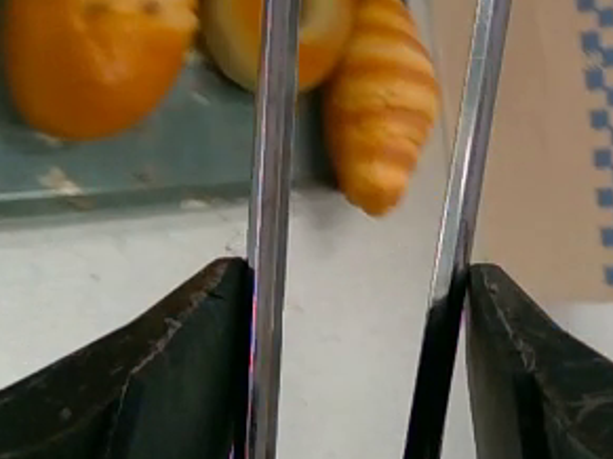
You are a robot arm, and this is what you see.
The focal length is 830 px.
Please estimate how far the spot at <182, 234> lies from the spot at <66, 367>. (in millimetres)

That's roughly 319 millimetres.

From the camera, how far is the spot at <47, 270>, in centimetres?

It's about 37.3 centimetres away.

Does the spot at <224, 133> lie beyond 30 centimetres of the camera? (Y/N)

Y

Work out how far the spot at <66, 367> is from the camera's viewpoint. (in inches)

3.9 inches or so.

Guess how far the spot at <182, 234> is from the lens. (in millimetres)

It's about 417 millimetres away.

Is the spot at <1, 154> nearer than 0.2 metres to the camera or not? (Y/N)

N

